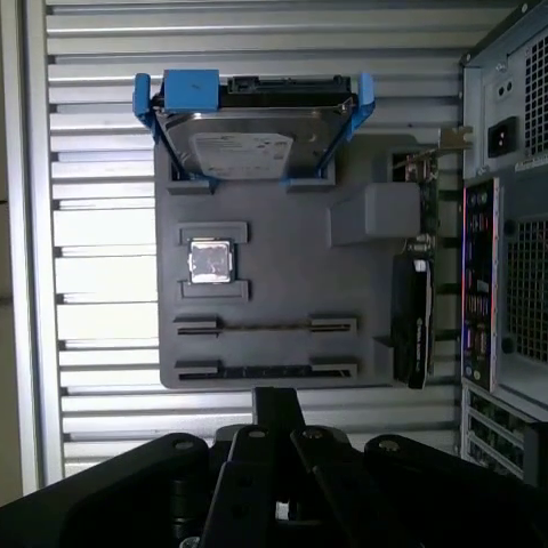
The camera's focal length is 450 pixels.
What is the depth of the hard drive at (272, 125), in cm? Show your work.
Real size ≈ 11.3 cm
Edges: (146, 125), (360, 125)
Apparent size = 360 - 146 = 214 px
Distance = focal length × real size / apparent size = 450 × 11.3 / 214 = 23.8 cm
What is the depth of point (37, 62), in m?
0.370
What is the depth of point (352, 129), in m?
0.247
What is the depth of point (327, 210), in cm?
36.9
